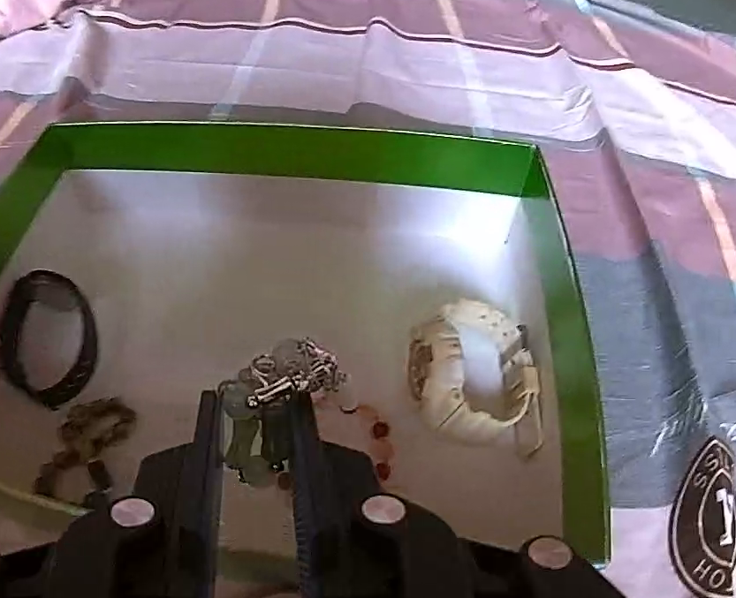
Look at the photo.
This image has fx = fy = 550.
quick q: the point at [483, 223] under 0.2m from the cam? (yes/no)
No.
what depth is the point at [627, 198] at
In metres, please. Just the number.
0.343
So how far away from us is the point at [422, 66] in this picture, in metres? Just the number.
0.453
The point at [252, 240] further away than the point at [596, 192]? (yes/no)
No.
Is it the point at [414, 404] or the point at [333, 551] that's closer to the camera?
point at [333, 551]
